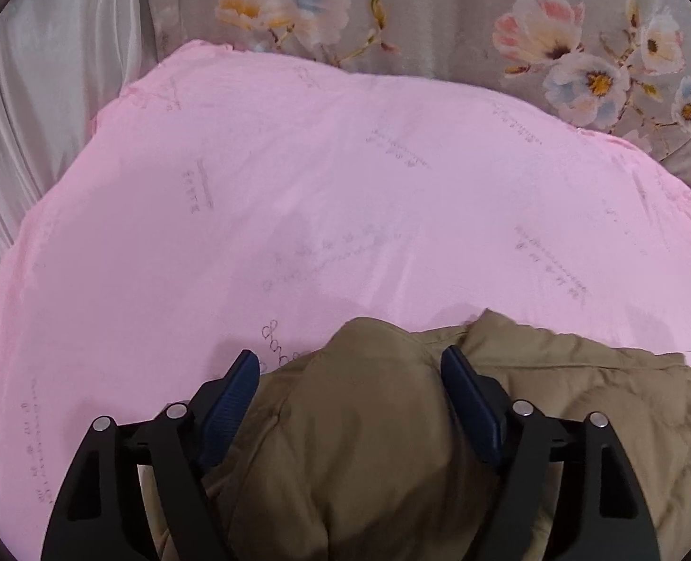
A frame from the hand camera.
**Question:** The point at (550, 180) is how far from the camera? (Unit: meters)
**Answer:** I'd estimate 0.294 meters.

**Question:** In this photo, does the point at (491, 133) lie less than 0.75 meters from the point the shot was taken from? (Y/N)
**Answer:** Y.

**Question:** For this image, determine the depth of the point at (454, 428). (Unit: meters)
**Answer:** It's about 0.097 meters away.

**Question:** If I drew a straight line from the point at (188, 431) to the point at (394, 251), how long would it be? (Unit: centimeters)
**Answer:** 17.9 centimeters

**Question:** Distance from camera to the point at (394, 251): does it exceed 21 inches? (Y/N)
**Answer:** N.

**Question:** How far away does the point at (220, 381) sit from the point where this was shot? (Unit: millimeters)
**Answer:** That's 91 millimeters.

